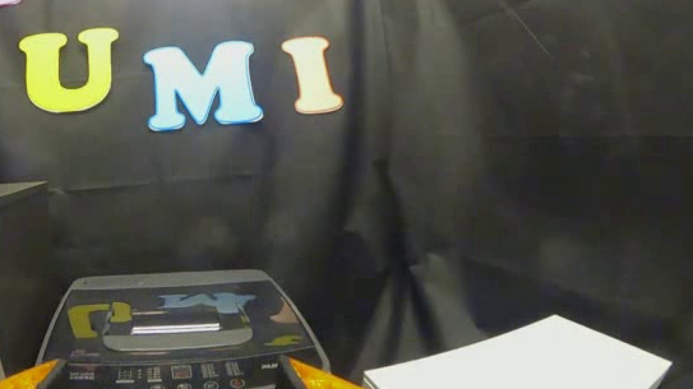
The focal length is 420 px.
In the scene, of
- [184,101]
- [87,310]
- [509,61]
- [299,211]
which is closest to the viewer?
[87,310]

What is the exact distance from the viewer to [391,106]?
135.1 cm

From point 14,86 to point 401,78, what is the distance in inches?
47.35

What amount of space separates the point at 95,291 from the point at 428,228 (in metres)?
0.920

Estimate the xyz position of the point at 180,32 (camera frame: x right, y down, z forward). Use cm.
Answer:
(-47.5, -59.2, 114.3)

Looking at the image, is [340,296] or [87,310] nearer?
[87,310]

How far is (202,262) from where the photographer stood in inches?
46.60

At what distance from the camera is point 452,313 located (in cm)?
113.1

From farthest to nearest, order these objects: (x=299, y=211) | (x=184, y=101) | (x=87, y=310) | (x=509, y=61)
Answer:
(x=299, y=211) → (x=184, y=101) → (x=509, y=61) → (x=87, y=310)

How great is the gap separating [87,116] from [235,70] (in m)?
0.485

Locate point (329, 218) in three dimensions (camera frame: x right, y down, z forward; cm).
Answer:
(-5.1, 8.7, 134.2)

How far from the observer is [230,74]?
3.940ft

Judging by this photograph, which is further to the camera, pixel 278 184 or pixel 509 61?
pixel 278 184

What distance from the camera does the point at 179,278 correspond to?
662 millimetres

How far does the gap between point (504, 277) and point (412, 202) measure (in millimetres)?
387

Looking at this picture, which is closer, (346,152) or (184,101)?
(184,101)

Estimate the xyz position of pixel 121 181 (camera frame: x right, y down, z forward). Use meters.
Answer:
(-0.645, -0.046, 1.087)

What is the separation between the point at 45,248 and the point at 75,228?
0.571 meters

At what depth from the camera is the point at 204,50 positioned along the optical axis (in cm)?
117.5

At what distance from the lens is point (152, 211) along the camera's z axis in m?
1.124

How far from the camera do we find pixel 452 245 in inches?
46.02

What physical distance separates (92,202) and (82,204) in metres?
0.033

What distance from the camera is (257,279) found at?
2.218 feet
